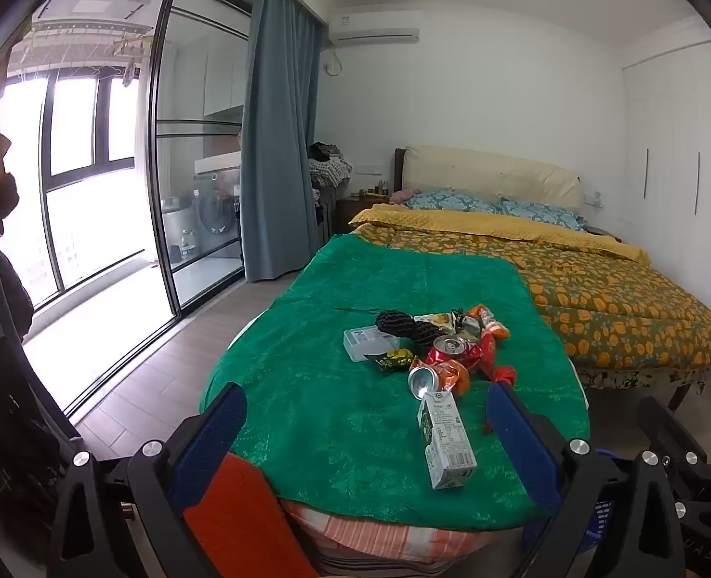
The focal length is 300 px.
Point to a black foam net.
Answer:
(406,328)

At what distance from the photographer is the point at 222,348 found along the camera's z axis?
4.455 feet

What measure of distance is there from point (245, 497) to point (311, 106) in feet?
10.123

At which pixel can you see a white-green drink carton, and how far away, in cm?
(445, 441), 28.0 cm

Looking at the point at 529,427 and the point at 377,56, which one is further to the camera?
the point at 377,56

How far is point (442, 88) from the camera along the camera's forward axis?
218.8cm

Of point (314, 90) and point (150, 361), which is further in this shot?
point (314, 90)

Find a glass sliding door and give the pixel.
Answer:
(194, 176)

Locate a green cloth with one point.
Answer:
(319,369)

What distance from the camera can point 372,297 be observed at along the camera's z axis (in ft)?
2.404

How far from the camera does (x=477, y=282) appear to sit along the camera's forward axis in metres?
0.814

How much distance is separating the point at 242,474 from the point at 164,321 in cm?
170.3

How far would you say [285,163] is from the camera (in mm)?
1965

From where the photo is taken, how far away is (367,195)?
8.910 ft

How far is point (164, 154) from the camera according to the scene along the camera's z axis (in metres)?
2.494

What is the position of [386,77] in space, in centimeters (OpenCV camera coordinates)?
(27.1, -203.6, 229.3)

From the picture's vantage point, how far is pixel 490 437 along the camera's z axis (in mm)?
328

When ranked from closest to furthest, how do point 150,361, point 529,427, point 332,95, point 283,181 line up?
point 529,427 → point 150,361 → point 283,181 → point 332,95

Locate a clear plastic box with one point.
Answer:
[370, 342]

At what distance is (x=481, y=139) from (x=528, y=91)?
0.726 m

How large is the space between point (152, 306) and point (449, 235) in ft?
6.435

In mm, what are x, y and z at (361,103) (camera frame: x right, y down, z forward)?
(36, -1813, 2475)
